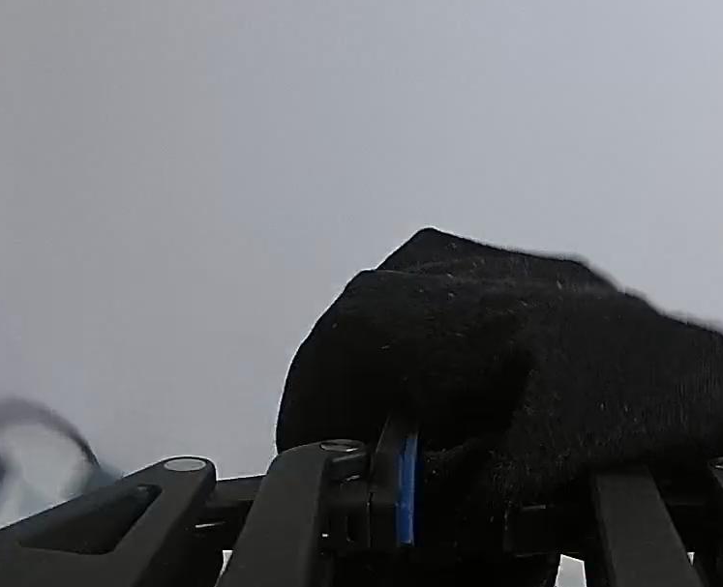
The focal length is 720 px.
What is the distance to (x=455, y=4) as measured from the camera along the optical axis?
0.660 m

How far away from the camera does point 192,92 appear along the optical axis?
0.665 metres

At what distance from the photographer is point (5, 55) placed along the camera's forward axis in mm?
648

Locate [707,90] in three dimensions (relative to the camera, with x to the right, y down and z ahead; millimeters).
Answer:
(356, -211, 676)

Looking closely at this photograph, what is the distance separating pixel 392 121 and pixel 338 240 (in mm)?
125

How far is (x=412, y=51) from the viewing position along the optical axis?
668mm

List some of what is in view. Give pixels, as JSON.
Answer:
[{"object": "black garment", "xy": [553, 378]}]

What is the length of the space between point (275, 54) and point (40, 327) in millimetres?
354

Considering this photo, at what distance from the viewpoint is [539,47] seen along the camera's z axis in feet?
2.193

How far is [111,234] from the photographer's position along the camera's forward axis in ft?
2.210

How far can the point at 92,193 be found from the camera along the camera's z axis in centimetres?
66.8

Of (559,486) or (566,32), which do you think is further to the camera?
(566,32)

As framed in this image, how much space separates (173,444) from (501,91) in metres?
0.479

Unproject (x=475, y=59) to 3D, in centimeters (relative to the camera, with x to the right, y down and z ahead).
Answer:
(10.7, -22.6, 67.1)

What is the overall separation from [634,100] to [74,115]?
0.560 meters

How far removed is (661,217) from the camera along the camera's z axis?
27.88 inches
